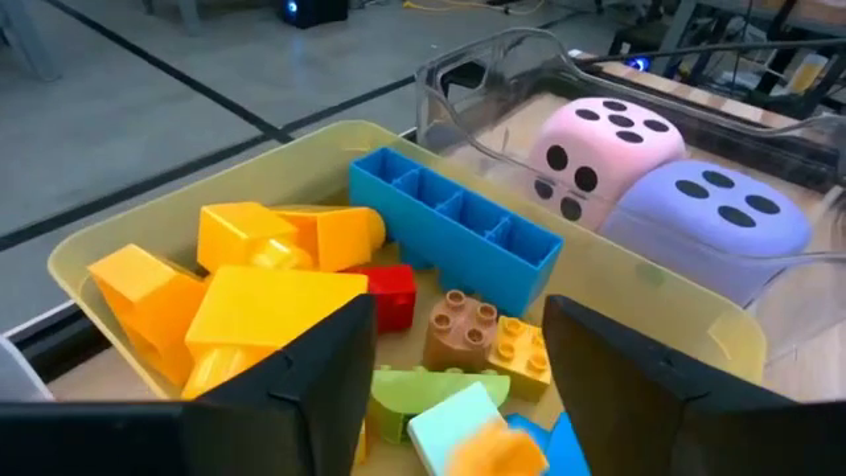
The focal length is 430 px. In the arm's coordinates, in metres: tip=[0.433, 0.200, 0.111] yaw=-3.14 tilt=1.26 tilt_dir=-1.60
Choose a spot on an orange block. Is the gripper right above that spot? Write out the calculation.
Orange block: pixel (499, 448)
Spot straight below the gripper: (436, 449)
Error right in the picture ~ 0.022 m
Error up in the picture ~ 0.000 m
Picture right, in the arm's axes = (cos(yaw), sin(yaw)) = (cos(-3.14), sin(-3.14)) = (-1.000, -0.002)
Picture up, in the arm's axes = (-sin(yaw), cos(yaw)) = (0.002, -1.000)
Move = error right * picture right + error up * picture up = 0.022 * (-1.000, -0.002) + 0.000 * (0.002, -1.000) = (-0.022, 0.000) m
Target = tip + move = (0.433, 0.200) + (-0.022, 0.000) = (0.411, 0.200) m
Length of the move = sqrt((-0.022)**2 + 0.000**2) = 0.022 m
Lined up (within 0.02 m)? 0.022 >= 0.02, so no
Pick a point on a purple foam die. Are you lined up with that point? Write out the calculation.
Purple foam die: pixel (717, 221)
Spot straight below the gripper: (436, 449)
Error right in the picture ~ 0.134 m
Error up in the picture ~ 0.095 m
Picture right, in the arm's axes = (cos(yaw), sin(yaw)) = (cos(-3.14), sin(-3.14)) = (-1.000, -0.002)
Picture up, in the arm's axes = (-sin(yaw), cos(yaw)) = (0.002, -1.000)
Move = error right * picture right + error up * picture up = 0.134 * (-1.000, -0.002) + 0.095 * (0.002, -1.000) = (-0.134, -0.095) m
Target = tip + move = (0.433, 0.200) + (-0.134, -0.095) = (0.299, 0.105) m
Length of the move = sqrt((-0.134)**2 + (-0.095)**2) = 0.164 m
Lined up (within 0.02 m)? 0.164 >= 0.02, so no
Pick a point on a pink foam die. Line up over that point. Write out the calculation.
Pink foam die: pixel (611, 150)
Spot straight below the gripper: (436, 449)
Error right in the picture ~ 0.102 m
Error up in the picture ~ 0.160 m
Picture right, in the arm's axes = (cos(yaw), sin(yaw)) = (cos(-3.14), sin(-3.14)) = (-1.000, -0.002)
Picture up, in the arm's axes = (-sin(yaw), cos(yaw)) = (0.002, -1.000)
Move = error right * picture right + error up * picture up = 0.102 * (-1.000, -0.002) + 0.160 * (0.002, -1.000) = (-0.102, -0.160) m
Target = tip + move = (0.433, 0.200) + (-0.102, -0.160) = (0.331, 0.040) m
Length of the move = sqrt((-0.102)**2 + (-0.160)**2) = 0.190 m
Lined up before the move (within 0.02 m)? 0.190 >= 0.02, so no
